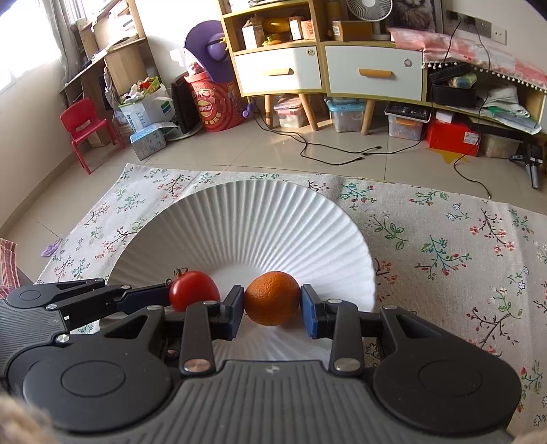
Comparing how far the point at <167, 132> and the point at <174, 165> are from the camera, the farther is the point at <167, 132>.
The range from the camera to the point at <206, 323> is 0.082 m.
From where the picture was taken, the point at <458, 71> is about 0.563 m away.
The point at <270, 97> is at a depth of 1.037 m.
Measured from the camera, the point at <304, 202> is 0.210 m away.
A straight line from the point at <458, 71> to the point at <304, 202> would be 0.889 m long.
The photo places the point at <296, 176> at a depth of 0.294 m.
